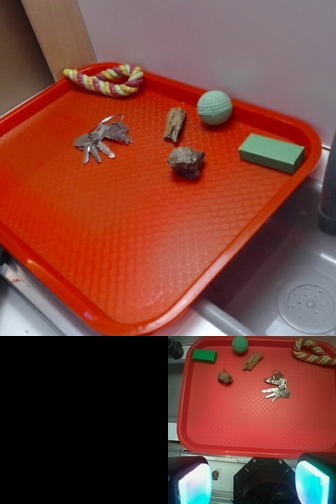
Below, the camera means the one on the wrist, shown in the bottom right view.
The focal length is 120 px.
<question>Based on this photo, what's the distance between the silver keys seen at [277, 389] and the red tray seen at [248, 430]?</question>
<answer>The straight-line distance between the silver keys seen at [277, 389] and the red tray seen at [248, 430] is 12.3 centimetres.</answer>
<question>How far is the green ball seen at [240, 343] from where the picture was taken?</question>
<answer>The picture puts the green ball seen at [240, 343] at a depth of 27.1 centimetres.</answer>
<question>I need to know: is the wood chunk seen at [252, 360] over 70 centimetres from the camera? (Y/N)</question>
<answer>N</answer>
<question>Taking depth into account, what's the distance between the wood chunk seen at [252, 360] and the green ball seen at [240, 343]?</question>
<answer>The distance of the wood chunk seen at [252, 360] from the green ball seen at [240, 343] is about 4.8 centimetres.</answer>
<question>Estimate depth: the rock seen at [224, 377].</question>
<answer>The distance between the lens and the rock seen at [224, 377] is 27.1 centimetres.</answer>
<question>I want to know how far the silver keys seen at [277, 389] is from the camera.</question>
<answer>From the viewpoint of this photo, the silver keys seen at [277, 389] are 28.4 centimetres away.</answer>
